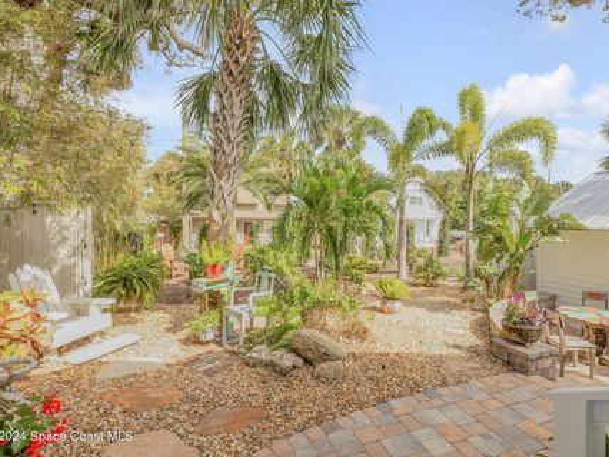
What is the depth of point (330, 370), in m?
4.285
